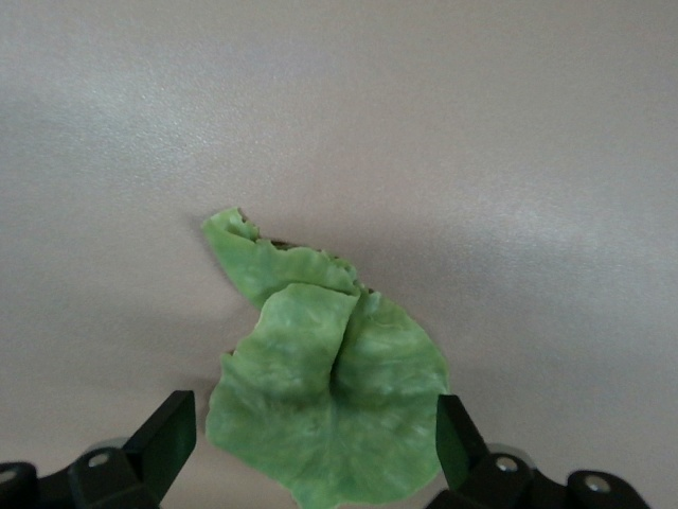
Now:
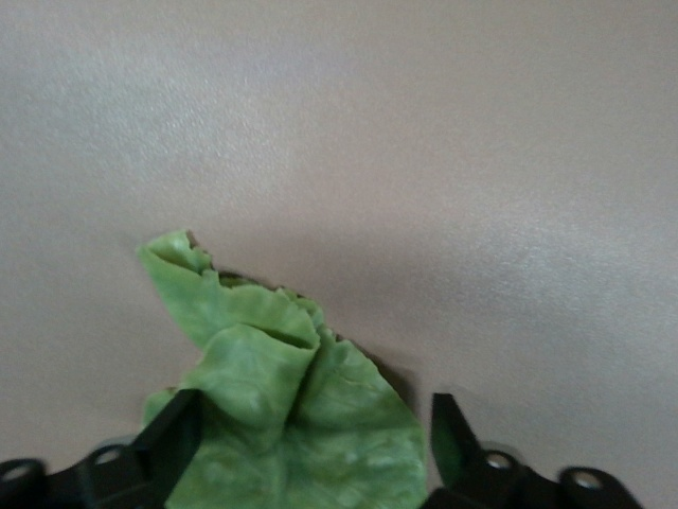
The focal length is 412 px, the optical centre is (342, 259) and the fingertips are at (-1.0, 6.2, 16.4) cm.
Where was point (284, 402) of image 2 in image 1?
[334, 345]
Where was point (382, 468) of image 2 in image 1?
[414, 395]
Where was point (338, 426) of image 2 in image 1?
[376, 362]
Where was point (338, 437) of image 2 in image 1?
[376, 373]
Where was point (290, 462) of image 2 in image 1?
[338, 397]
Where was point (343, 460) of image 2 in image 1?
[381, 392]
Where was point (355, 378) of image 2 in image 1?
[387, 321]
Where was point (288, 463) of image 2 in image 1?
[336, 398]
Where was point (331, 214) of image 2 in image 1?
[354, 186]
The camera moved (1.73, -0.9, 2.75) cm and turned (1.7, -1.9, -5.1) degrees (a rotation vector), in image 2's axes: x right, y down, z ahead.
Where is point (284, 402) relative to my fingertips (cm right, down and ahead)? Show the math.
In image 1: (334, 345)
Lens distortion: small
Corrected for the turn = (334, 345) rotated by (-1.7, 1.9, 5.1) degrees = (339, 357)
Parallax in x = 339 - 284 = 55 px
Pixels from centre = 339 - 342 = -3 px
Depth = (focal length · move right - pixels from centre · move ahead) / parallax = (412 · 1.73 - (-3) · 2.75) / 55 = (712.76 - (-8.25)) / 55 = 721.01 / 55 = 13.1 cm
Right of the camera = (x - centre x) · depth / focal length = (284 - 342) · 13.1 / 412 = -1.8 cm
Down from the camera = (y - centre y) · depth / focal length = (402 - 259) · 13.1 / 412 = 4.5 cm
Offset = (right, down, depth) - fingertips = (-1.8, 4.5, 13.1) - (-1.0, 6.2, 16.4) = (-0.8, -1.7, -3.3) cm
If I closed now, would that point be between the fingertips? no
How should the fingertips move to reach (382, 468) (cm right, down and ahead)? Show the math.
In image 1: (414, 395)
Lens distortion: small
Corrected for the turn = (414, 395) rotated by (-1.7, 1.9, 5.1) degrees = (416, 416)
Parallax in y = 416 - 468 = -52 px
Pixels from centre = 416 - 259 = 157 px
Depth = (focal length · move down - pixels from centre · move ahead) / parallax = (412 · (-0.9) - 157 · 2.75) / (-52) = (-370.8 - 431.75) / (-52) = -802.55 / (-52) = 15.4 cm
Right of the camera = (x - centre x) · depth / focal length = (382 - 342) · 15.4 / 412 = 1.5 cm
Down from the camera = (y - centre y) · depth / focal length = (468 - 259) · 15.4 / 412 = 7.8 cm
Offset = (right, down, depth) - fingertips = (1.5, 7.8, 15.4) - (-1.0, 6.2, 16.4) = (2.5, 1.6, -1.0) cm
If I closed now, would that point be between the fingertips? maybe
